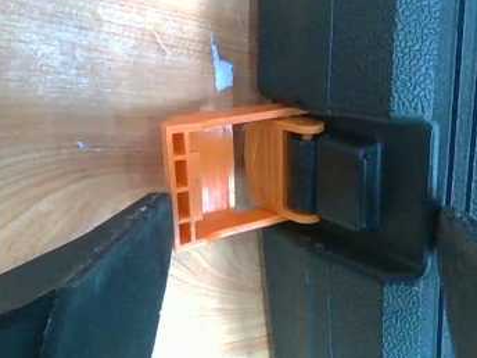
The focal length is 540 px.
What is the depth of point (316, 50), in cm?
15.2
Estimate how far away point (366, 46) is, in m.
0.141
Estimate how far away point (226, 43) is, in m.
0.169
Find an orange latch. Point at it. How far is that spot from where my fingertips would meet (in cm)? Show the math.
Where the fingertips would meet: pixel (305, 215), depth ≈ 14.9 cm
Orange latch: pixel (198, 139), depth ≈ 15.5 cm
Forward = object depth - fingertip depth = 15.5 - 14.9 = 0.6 cm
Right of the fingertips ≈ -3.0 cm
Down from the fingertips ≈ -2.1 cm
Straight-line distance = sqrt(forward^2 + right^2 + down^2) = sqrt(0.6^2 + (-3.0)^2 + (-2.1)^2) = 3.7 cm
